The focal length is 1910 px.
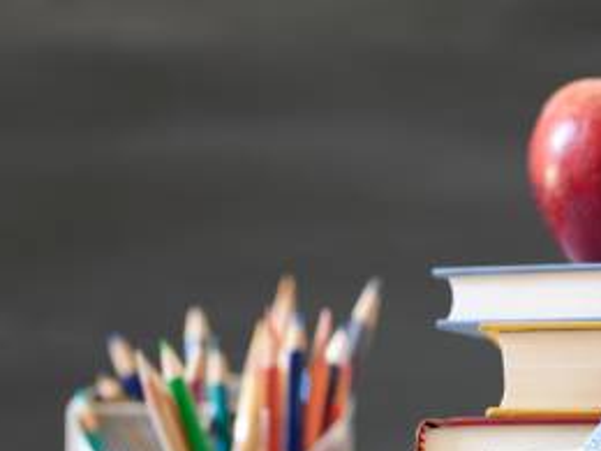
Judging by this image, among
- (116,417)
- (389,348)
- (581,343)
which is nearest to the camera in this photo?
(581,343)

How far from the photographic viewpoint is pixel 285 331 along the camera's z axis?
3.98 feet

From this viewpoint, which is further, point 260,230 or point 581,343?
point 260,230

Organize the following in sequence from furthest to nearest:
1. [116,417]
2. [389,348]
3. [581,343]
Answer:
[389,348] > [116,417] > [581,343]

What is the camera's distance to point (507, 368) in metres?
0.91

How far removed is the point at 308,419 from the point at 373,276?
487 mm

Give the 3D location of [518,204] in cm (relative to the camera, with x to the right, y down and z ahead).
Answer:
(19, -2, 163)

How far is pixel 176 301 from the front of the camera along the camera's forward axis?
5.38 ft

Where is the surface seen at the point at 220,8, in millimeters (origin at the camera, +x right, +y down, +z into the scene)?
(-69, -189, 1682)

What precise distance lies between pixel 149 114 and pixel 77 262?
143 mm

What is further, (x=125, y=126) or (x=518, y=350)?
(x=125, y=126)

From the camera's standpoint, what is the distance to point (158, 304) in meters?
1.64

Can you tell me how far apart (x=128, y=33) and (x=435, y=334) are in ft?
1.23

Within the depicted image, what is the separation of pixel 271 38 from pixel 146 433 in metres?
0.55

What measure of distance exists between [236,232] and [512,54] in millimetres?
282

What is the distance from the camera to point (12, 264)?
1.65 m

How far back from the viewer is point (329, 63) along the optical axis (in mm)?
1667

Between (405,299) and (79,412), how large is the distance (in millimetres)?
497

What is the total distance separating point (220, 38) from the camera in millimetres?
1678

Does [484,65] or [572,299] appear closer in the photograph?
[572,299]

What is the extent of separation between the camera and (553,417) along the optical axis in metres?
0.88

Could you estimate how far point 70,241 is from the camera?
165 centimetres

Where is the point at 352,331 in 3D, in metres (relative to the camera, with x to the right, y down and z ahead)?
(0.03, 0.07, 1.22)
